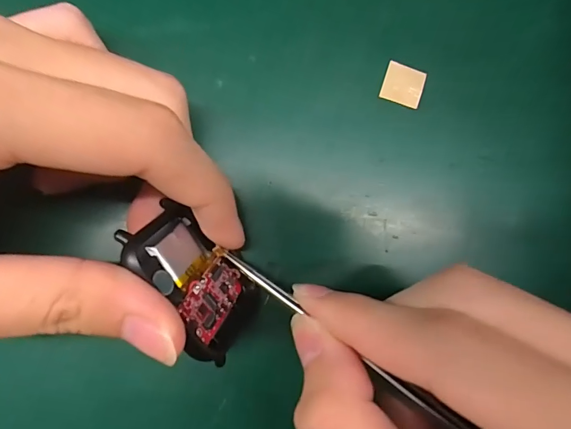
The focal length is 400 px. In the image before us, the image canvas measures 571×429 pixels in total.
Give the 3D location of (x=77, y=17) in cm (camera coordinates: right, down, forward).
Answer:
(-6.6, -6.2, 12.6)

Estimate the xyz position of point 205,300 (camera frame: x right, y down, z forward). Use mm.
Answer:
(-25, 27, 123)

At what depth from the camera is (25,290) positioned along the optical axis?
94 mm

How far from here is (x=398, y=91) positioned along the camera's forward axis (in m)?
0.153

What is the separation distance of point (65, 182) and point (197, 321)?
63 millimetres

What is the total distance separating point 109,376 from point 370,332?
9.1 cm

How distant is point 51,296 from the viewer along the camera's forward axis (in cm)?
9.5

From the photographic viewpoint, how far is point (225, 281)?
0.134 m

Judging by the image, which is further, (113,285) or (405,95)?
(405,95)

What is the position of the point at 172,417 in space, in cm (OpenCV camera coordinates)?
(-3.9, 7.0, 13.8)

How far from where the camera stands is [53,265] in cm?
9.8

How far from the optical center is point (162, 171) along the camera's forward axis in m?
0.100

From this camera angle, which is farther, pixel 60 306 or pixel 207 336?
pixel 207 336

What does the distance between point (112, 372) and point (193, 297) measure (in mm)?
45

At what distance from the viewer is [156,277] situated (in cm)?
11.0

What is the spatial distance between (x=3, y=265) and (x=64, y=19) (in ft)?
0.259

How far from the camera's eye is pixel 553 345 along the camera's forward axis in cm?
9.6

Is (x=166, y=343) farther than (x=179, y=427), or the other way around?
(x=179, y=427)

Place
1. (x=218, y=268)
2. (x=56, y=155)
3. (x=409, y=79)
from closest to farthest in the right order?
(x=56, y=155)
(x=218, y=268)
(x=409, y=79)

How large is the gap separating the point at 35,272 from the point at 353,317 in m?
0.082

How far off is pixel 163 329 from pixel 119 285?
0.051 feet

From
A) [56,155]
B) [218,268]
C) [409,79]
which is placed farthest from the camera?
[409,79]

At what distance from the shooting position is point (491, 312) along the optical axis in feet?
0.333
